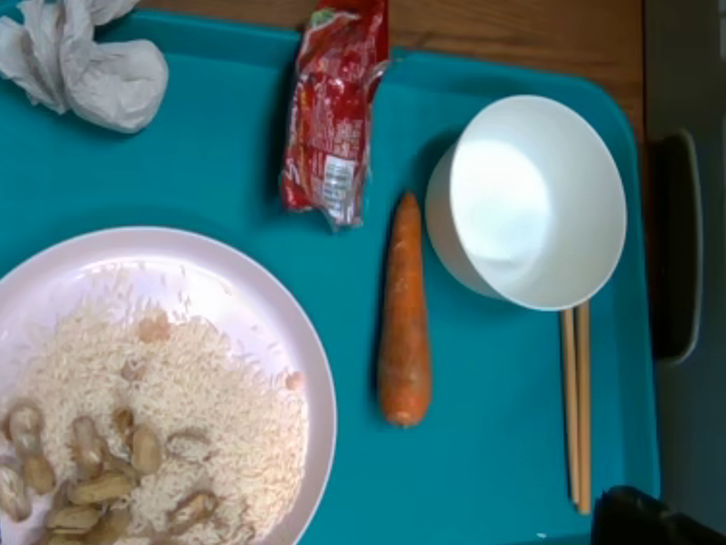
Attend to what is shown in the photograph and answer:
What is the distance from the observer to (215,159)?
0.329 metres

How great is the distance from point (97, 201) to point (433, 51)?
22.6 cm

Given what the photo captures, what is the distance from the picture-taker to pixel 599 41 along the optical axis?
0.460 m

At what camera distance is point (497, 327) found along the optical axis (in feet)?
1.288

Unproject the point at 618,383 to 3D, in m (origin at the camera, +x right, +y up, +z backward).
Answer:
(0.166, -0.073, -0.427)

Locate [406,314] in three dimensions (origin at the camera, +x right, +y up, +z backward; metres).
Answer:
(0.022, -0.023, -0.343)

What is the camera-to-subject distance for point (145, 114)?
0.971 feet

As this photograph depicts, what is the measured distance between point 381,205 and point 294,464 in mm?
153

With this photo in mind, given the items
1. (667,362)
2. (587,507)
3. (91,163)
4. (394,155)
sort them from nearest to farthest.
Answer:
(91,163) < (394,155) < (587,507) < (667,362)

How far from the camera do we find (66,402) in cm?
27.6

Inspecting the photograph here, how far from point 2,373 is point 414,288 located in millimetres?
211

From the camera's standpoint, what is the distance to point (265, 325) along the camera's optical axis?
318mm

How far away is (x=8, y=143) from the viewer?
0.286m

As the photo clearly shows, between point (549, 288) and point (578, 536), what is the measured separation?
160 millimetres

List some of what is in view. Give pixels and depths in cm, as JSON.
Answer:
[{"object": "tray", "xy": [487, 460], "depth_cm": 37.9}, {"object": "plate", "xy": [130, 424], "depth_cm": 28.1}]

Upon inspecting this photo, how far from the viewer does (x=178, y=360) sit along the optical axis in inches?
11.85

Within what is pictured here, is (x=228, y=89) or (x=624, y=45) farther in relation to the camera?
(x=624, y=45)

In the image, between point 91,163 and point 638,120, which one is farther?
point 638,120
